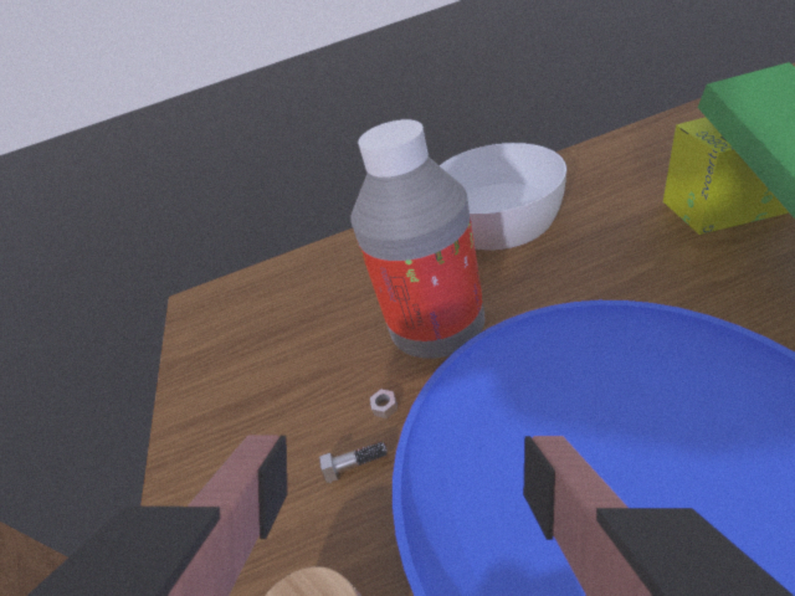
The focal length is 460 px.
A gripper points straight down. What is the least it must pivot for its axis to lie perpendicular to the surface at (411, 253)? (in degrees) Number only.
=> 90
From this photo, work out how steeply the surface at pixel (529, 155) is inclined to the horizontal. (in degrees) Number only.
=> 85
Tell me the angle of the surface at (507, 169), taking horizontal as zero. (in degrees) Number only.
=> 76
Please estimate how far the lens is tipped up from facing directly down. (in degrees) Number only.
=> 50
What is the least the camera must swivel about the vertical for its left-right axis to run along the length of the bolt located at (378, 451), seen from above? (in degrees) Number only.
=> 14
